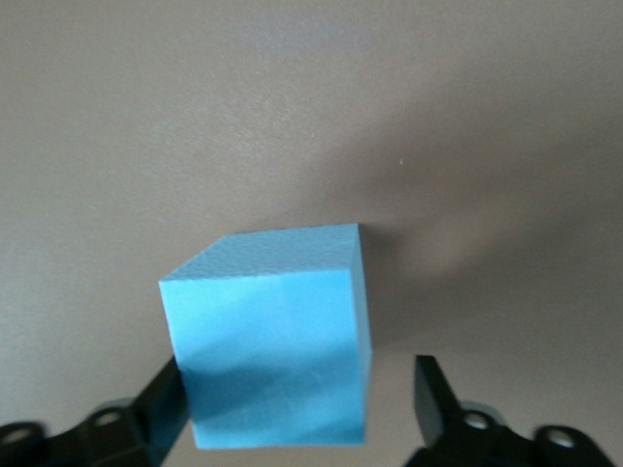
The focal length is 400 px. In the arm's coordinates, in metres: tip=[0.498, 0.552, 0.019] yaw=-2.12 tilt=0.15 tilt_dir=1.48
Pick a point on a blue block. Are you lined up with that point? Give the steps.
Blue block: pixel (266, 308)
Spot straight below the gripper: (308, 365)
Offset right in the image ≈ -0.003 m
Offset up in the image ≈ 0.043 m
Image right, in the arm's axes = (cos(yaw), sin(yaw)) = (cos(-2.12), sin(-2.12)) = (-0.522, -0.853)
Image up, in the arm's axes = (-sin(yaw), cos(yaw)) = (0.853, -0.522)
Move = offset right · image right + offset up · image up = -0.003 · (-0.522, -0.853) + 0.043 · (0.853, -0.522) = (0.038, -0.020) m
Target = tip + move = (0.498, 0.552) + (0.038, -0.020) = (0.536, 0.532) m
Length of the move = √(0.038² + (-0.020)²) = 0.043 m
Lined up (within 0.02 m)? 0.043 ≥ 0.02, so no
